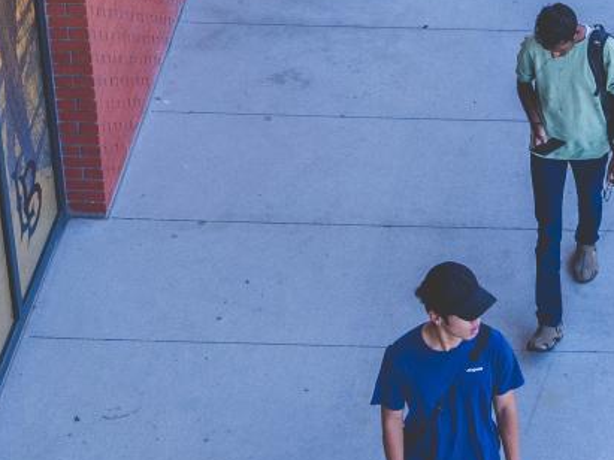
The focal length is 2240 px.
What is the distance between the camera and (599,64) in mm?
8936

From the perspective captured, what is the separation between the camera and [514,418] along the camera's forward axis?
7.09 m

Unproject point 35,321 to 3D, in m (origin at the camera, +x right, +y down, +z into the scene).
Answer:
(-1.19, 0.40, 10.09)

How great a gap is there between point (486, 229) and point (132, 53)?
6.88ft

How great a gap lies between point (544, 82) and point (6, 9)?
7.42ft

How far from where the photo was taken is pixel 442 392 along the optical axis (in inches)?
275

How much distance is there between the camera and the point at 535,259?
1042 centimetres

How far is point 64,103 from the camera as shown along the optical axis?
1060 centimetres

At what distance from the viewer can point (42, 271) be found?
410 inches

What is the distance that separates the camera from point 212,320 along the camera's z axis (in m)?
10.1

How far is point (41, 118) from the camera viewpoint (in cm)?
1038

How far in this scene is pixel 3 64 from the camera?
31.1 feet

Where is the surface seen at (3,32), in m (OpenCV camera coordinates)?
(-1.24, -0.82, 9.44)

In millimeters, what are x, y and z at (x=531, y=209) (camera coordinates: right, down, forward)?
(1099, -98, 10946)
